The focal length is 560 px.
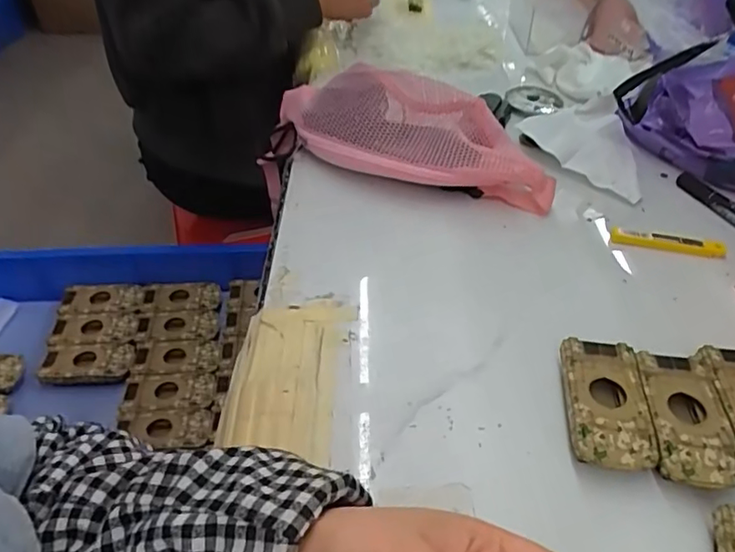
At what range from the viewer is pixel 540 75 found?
83.9 cm

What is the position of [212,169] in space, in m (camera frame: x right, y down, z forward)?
(-0.242, -0.167, 0.910)

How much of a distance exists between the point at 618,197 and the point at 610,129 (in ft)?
0.38

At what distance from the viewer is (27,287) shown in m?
0.77

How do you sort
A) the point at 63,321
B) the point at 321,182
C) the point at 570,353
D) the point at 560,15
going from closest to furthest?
the point at 570,353
the point at 321,182
the point at 63,321
the point at 560,15

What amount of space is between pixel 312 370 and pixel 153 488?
16.1cm

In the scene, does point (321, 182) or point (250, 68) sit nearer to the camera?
point (321, 182)

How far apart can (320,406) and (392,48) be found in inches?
25.74

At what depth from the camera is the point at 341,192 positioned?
564 millimetres

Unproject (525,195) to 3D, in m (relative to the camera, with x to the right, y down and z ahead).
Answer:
(0.160, -0.081, 0.554)

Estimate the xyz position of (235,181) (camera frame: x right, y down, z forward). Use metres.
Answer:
(-0.209, -0.151, 0.923)

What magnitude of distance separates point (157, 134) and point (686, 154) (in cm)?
73.1

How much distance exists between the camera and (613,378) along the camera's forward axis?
0.37m

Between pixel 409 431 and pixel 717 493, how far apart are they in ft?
0.63

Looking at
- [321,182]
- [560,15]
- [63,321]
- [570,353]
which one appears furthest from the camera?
[560,15]

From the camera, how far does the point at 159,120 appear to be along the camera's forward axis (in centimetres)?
84.4

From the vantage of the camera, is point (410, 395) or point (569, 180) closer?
point (410, 395)

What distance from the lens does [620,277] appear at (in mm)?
482

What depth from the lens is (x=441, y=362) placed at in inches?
16.12

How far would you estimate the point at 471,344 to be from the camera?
42.1 cm

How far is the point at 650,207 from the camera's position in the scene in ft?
1.84

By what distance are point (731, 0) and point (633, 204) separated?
0.934ft

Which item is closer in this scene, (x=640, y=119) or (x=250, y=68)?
(x=640, y=119)
